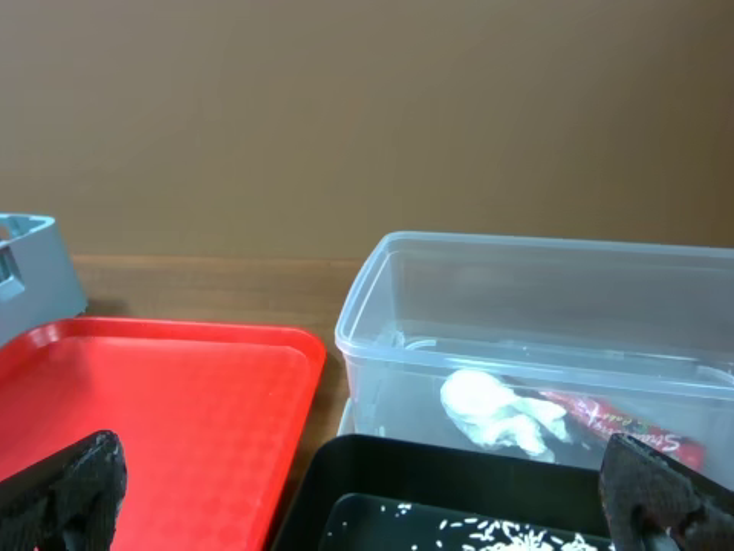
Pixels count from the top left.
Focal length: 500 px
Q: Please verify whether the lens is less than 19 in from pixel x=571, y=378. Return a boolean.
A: True
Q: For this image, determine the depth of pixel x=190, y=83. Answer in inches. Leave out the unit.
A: 22
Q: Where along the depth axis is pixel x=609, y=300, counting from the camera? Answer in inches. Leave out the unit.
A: 16
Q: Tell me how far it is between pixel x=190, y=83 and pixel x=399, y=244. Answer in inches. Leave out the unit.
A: 13
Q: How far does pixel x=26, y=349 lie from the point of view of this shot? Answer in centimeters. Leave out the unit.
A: 45
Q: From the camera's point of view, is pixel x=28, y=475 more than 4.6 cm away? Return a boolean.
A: True
